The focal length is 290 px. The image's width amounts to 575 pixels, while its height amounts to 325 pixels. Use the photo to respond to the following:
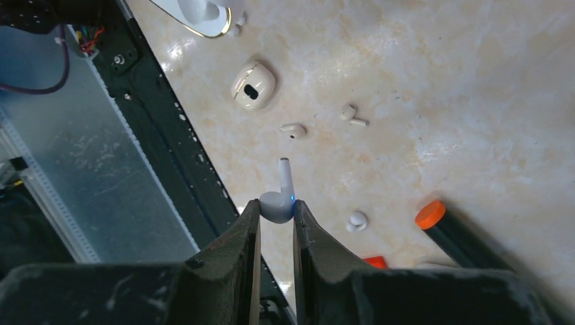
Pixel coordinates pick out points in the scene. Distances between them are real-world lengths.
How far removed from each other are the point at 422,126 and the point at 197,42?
0.28 metres

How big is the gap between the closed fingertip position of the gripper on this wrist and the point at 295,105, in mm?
208

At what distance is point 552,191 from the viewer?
0.26 metres

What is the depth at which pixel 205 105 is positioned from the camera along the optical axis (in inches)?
15.45

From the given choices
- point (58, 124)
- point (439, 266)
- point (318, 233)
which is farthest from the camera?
point (58, 124)

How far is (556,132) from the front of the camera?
244mm

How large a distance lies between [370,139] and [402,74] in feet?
0.23

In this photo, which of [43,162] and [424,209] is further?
[43,162]

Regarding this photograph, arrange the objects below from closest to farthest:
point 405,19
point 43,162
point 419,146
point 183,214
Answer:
point 405,19, point 419,146, point 183,214, point 43,162

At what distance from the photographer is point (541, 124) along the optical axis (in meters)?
0.25

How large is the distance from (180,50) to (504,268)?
1.438ft

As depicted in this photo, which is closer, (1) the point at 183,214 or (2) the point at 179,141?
(2) the point at 179,141

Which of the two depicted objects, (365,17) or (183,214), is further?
(183,214)

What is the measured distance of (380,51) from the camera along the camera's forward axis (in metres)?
0.28

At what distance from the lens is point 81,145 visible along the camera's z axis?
546 millimetres

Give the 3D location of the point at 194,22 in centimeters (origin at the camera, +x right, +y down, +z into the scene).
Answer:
(-3.8, -5.9, 12.0)

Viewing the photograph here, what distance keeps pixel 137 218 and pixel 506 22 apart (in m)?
0.60

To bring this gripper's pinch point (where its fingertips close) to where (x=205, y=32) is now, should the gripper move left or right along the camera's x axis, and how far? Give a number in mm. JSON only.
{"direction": "left", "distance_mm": 31}

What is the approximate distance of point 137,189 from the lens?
0.52 metres

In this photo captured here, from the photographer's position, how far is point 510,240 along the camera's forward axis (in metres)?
0.29

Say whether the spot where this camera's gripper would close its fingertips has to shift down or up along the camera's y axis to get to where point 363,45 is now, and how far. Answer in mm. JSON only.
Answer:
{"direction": "up", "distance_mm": 136}

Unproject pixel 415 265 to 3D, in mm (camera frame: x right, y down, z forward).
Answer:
(152, 119, 345)

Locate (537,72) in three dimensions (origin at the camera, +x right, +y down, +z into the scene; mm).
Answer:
(202, -74, 235)

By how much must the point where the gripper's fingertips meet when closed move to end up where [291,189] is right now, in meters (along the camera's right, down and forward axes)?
(0.006, -0.008, -0.007)

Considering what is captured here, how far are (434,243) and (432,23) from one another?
0.743 ft

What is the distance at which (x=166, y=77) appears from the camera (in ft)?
1.33
